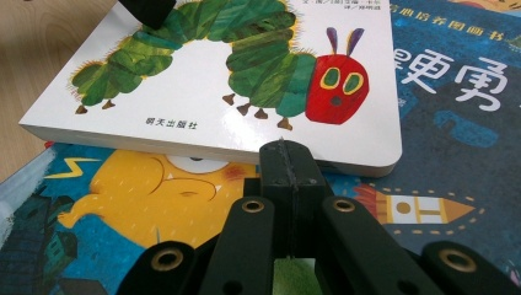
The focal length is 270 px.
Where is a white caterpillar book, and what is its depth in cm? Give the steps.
Position in the image: (256, 71)
Endpoints: (47, 88), (396, 88)
Apparent size = 396 - 47 = 349 px
True size ≈ 16.5 cm
Distance = focal length * true size / apparent size = 270 * 16.5 / 349 = 12.8 cm
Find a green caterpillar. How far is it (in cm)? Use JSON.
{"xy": [250, 23], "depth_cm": 15.4}
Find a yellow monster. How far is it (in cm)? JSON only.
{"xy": [161, 199], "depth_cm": 11.7}
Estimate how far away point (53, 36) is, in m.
0.259
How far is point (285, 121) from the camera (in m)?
0.101
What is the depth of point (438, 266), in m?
0.052
